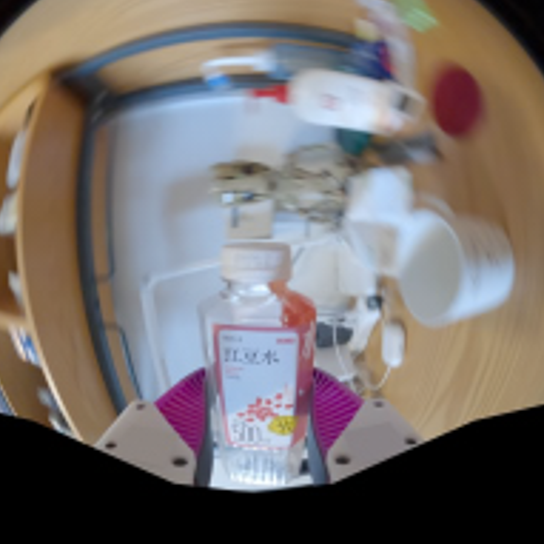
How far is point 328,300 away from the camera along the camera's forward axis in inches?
19.89

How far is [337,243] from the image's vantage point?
476mm

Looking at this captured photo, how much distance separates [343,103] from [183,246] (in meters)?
0.38

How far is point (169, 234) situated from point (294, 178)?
27.3cm

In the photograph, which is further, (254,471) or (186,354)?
(186,354)

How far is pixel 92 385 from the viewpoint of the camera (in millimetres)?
330

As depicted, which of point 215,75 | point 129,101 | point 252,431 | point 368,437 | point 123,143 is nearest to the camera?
point 368,437

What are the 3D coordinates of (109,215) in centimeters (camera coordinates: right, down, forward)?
(-26.4, -9.3, 33.7)

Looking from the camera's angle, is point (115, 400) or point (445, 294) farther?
point (115, 400)

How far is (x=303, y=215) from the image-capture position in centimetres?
36.5

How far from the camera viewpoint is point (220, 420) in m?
0.11

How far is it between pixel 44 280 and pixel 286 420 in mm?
363

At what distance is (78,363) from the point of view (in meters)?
0.30

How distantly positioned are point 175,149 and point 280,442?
0.51 metres

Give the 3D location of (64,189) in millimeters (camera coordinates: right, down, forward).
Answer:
(-331, -132, 276)

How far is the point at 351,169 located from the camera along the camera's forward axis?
33.7 centimetres

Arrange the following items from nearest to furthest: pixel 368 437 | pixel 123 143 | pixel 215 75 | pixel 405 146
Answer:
pixel 368 437
pixel 405 146
pixel 215 75
pixel 123 143

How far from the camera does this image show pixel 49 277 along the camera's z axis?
0.839ft

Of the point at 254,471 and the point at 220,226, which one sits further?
the point at 220,226

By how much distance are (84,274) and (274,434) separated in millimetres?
398

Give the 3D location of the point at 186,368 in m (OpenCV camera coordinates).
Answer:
(-0.187, 0.218, 0.505)

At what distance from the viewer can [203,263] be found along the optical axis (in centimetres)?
40.6

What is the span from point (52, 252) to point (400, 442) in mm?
435
